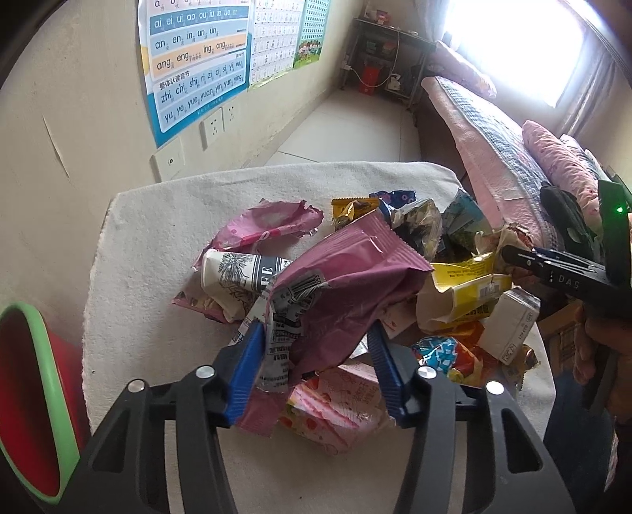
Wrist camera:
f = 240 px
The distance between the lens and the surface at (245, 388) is 80 mm.
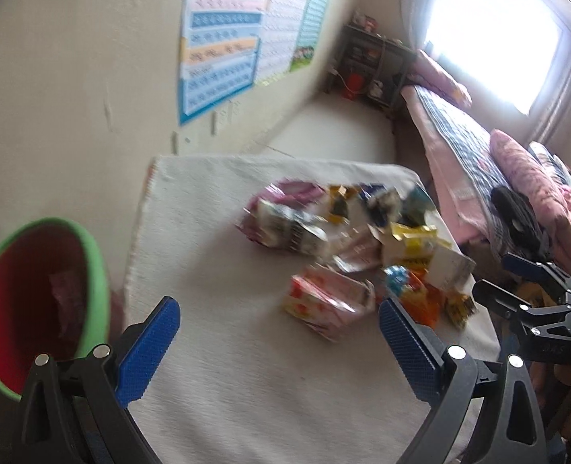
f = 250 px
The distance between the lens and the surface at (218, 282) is 263 mm.
